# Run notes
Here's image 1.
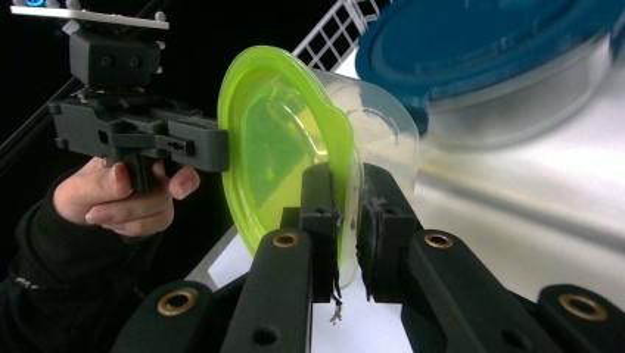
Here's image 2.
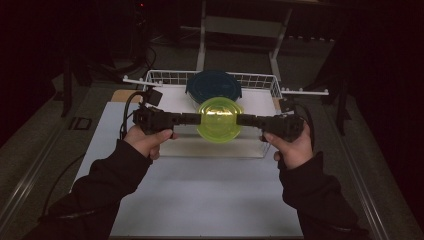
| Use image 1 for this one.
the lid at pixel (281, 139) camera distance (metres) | 0.134 |
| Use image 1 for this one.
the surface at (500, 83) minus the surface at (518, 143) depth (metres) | -0.256 |
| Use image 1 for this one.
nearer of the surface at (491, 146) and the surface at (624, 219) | surface at (624, 219) |
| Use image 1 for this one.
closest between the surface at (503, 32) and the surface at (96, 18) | surface at (503, 32) |
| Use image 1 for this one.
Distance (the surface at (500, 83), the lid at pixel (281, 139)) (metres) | 0.102 |
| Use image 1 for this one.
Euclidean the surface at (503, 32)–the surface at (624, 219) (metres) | 0.257 |
